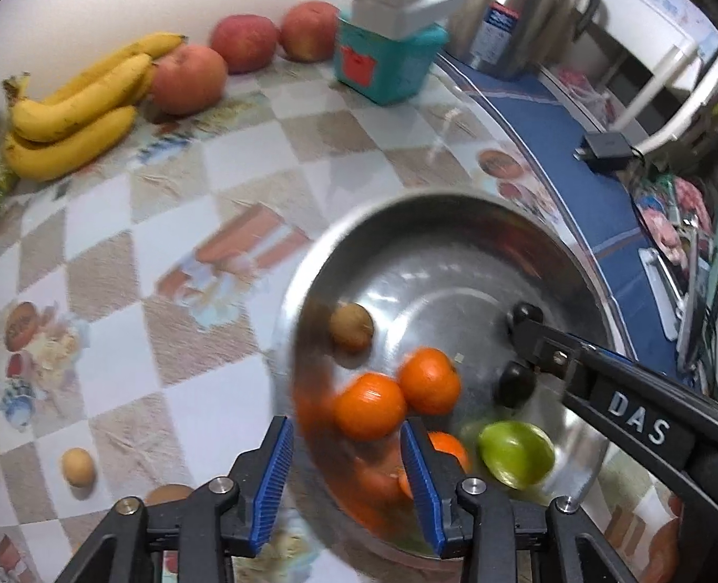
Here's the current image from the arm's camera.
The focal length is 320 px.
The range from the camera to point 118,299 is 17.1 centimeters.
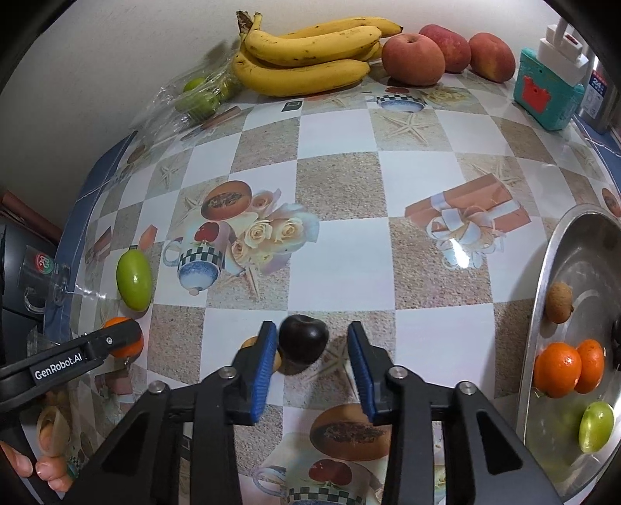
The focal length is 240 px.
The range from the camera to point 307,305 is 14.4 centimeters.
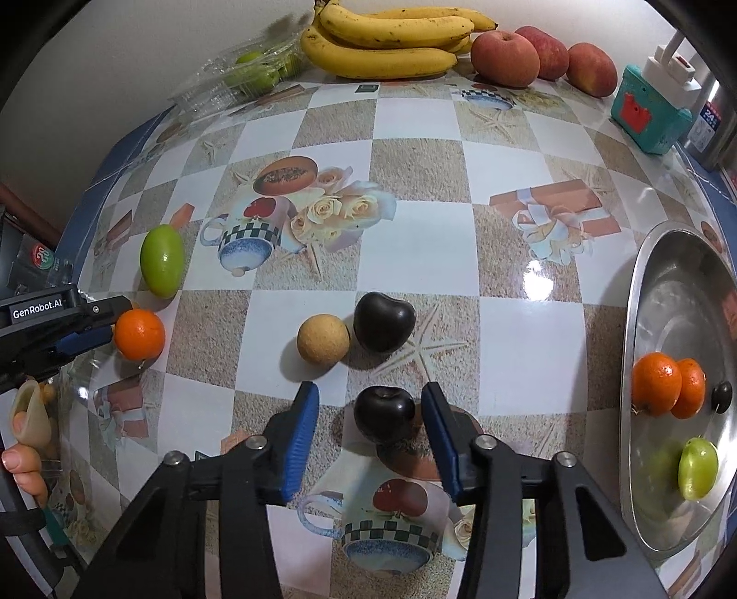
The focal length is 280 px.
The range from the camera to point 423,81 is 20.0 centimeters.
